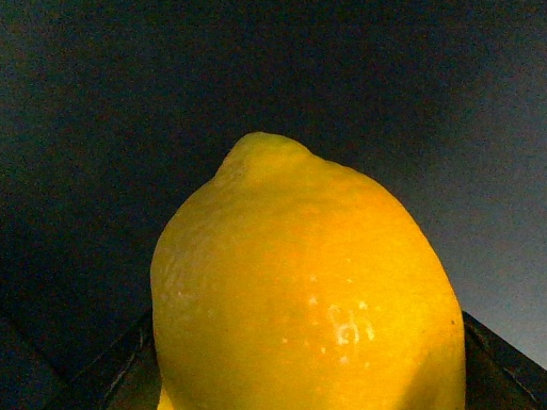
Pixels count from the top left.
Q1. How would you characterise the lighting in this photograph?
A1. The lighting is dim, leaving most of the background very dark.

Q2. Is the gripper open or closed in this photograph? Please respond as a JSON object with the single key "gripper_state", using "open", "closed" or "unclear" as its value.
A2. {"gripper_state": "unclear"}

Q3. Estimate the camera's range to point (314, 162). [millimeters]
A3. 88 millimeters

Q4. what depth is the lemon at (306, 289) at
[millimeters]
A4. 69 millimeters

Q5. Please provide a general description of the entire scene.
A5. A rounded, yellow-orange object with a small nub at its top, resembling a lemon, fills much of the lower part of the view. Dark shapes are partly visible on either side of it near the bottom edge. The background is a dark, largely featureless surface that becomes somewhat lighter and greyer towards the lower right.

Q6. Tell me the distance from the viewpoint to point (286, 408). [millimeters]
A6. 68 millimeters

